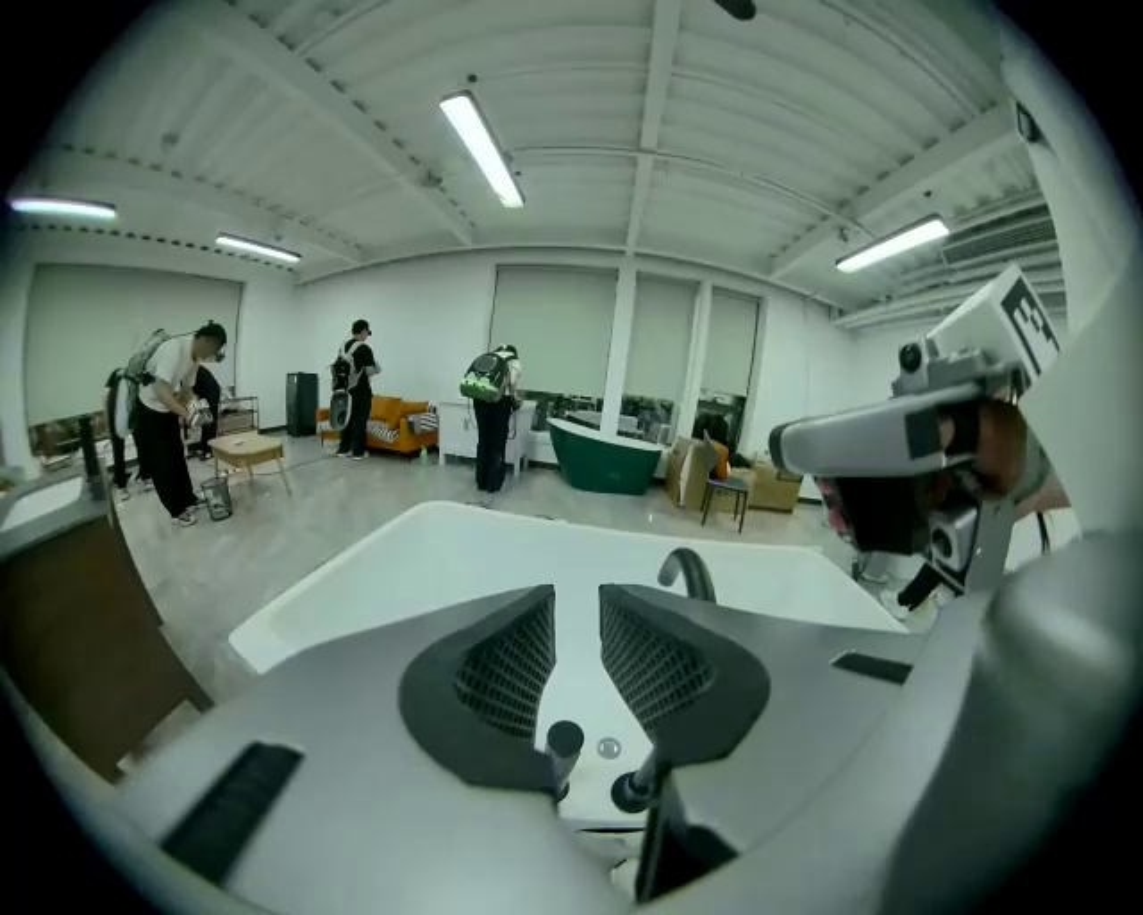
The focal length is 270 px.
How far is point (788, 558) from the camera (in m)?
0.772
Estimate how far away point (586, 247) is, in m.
2.532
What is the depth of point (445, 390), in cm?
319.4
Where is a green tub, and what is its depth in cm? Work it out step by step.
Location: (597, 461)
Opposite edges: (554, 450), (652, 476)
Size in the image = sqrt((652 - 554)^2 + (476 - 450)^2) = 101 px
Actual size ≈ 102.9 cm
Depth = focal length * actual size / size in the image = 270 * 102.9 / 101 = 275.1 cm
